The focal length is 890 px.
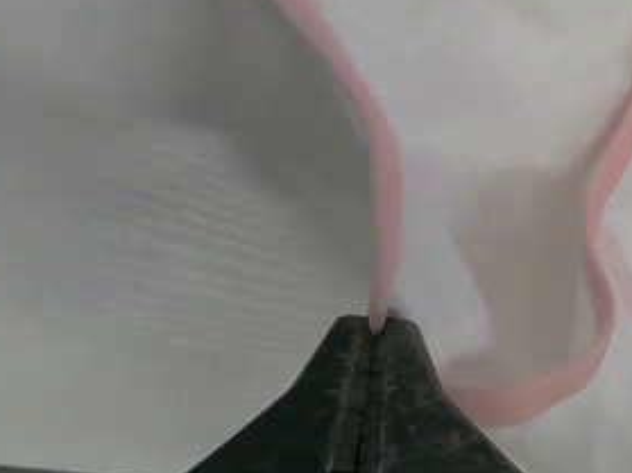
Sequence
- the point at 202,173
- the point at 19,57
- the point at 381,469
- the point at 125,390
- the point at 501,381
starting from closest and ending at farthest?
the point at 381,469 → the point at 19,57 → the point at 202,173 → the point at 125,390 → the point at 501,381

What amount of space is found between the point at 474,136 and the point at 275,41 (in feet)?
0.170

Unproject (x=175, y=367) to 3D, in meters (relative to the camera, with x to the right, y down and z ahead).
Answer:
(-0.032, 0.030, 0.208)

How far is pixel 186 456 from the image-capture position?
8.85 inches

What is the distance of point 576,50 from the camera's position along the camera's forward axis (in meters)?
0.190

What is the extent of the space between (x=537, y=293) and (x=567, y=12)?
7.7cm

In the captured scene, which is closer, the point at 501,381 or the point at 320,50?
the point at 320,50

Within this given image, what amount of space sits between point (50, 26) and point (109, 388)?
8.5 cm

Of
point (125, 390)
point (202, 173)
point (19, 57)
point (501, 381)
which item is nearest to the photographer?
point (19, 57)

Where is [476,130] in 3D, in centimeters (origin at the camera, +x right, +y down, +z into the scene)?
(3.6, -2.4, 19.4)

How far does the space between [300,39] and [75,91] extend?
4.2 cm

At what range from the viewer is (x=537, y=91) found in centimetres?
19.3

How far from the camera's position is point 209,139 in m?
0.178

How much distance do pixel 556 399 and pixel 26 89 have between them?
169 millimetres

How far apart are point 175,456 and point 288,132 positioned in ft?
0.298

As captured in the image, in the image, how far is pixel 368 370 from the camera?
0.115 metres

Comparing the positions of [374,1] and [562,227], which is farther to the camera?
[562,227]

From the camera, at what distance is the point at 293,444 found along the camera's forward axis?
91 millimetres

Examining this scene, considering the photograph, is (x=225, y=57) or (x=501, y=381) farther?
(x=501, y=381)

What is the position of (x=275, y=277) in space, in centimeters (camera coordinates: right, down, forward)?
(-0.9, 0.9, 20.2)

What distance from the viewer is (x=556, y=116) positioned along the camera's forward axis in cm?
19.8

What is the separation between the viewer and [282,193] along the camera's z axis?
0.190 m

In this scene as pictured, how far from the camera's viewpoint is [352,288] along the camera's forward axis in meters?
0.210
